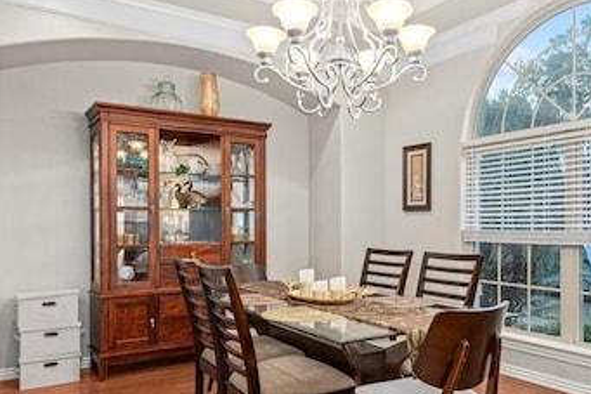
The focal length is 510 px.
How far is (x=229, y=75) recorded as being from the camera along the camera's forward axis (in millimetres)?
4648

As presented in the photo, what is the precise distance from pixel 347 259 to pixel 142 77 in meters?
2.38

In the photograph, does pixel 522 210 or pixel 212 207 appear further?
pixel 212 207

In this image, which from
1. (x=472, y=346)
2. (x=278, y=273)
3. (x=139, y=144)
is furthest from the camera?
(x=278, y=273)

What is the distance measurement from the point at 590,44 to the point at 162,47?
9.97ft

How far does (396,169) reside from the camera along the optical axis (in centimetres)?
462

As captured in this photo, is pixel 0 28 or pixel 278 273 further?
pixel 278 273

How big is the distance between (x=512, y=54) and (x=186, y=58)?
2.54m

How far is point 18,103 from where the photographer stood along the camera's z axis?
4.08m

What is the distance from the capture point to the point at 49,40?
3585 mm

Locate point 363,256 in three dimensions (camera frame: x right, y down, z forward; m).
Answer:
(0.64, 0.55, 4.67)

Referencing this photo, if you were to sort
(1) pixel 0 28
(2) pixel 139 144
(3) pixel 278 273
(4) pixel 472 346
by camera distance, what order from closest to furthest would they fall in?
(4) pixel 472 346 → (1) pixel 0 28 → (2) pixel 139 144 → (3) pixel 278 273

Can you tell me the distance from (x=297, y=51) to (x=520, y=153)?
1986 mm

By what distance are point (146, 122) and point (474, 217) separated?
8.70 feet

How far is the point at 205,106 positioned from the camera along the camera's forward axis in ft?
14.4

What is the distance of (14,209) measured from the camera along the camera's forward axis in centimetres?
403

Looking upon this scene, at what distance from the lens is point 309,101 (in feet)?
16.2

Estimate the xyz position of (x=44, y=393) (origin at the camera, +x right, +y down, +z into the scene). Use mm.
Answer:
(-1686, 1333, 3531)

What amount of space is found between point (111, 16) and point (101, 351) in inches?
93.9

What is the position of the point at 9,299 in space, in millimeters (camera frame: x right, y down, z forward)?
(-2131, 778, 3978)

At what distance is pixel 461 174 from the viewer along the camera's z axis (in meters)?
4.00

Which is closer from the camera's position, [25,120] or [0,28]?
[0,28]

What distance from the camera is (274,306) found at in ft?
8.43
